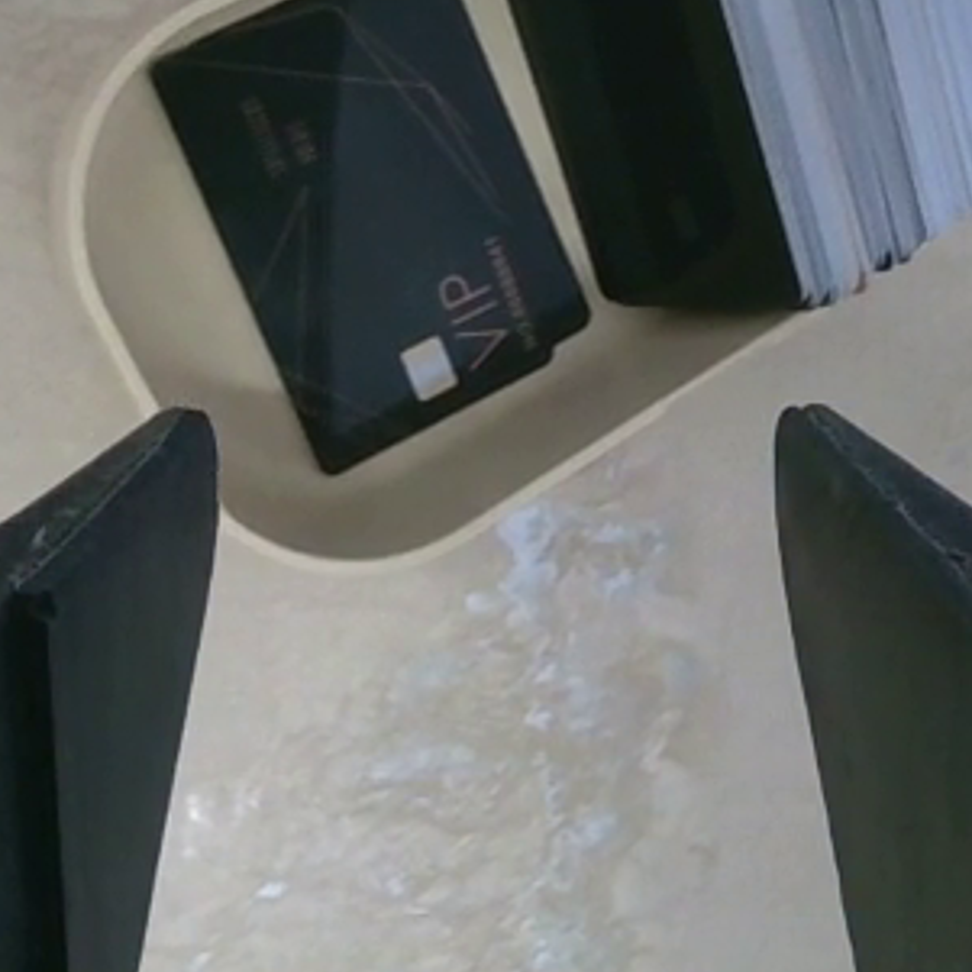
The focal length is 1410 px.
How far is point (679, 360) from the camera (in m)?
0.278
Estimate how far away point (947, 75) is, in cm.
25.9
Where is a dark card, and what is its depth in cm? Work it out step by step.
Location: (334, 101)
Endpoints: (236, 268), (518, 146)
Apparent size = √((518 − 236)² + (268 − 146)²) = 307 px
Actual size ≈ 6.2 cm
Depth = focal length × actual size ÷ apparent size = 1410 × 6.2 ÷ 307 = 28.5 cm
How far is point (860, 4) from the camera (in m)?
0.251
